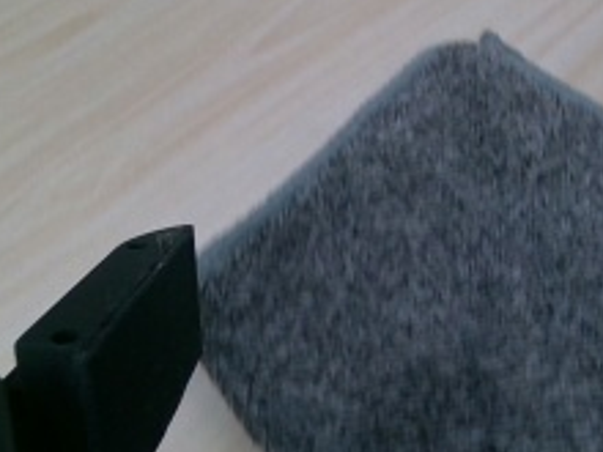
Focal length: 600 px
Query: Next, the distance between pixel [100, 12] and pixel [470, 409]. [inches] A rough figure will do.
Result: approximately 8 in
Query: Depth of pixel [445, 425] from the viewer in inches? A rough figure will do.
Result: approximately 6 in
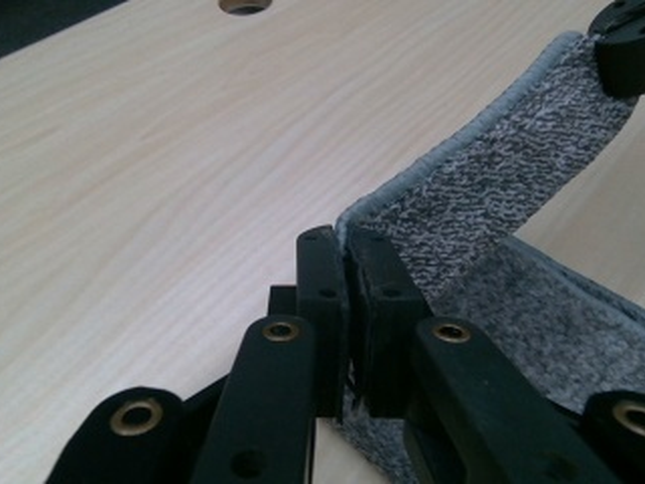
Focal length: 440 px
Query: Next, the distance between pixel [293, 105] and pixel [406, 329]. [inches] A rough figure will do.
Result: approximately 11 in
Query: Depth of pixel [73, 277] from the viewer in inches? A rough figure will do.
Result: approximately 9 in
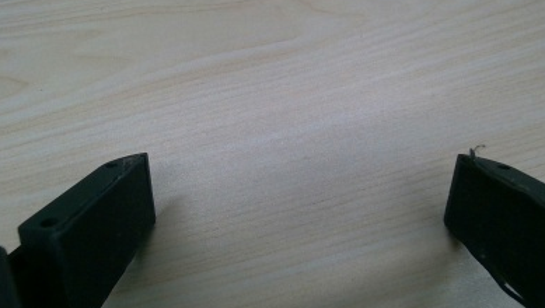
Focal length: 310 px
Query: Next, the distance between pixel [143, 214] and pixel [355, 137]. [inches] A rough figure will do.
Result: approximately 3 in
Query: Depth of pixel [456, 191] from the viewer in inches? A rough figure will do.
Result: approximately 3 in
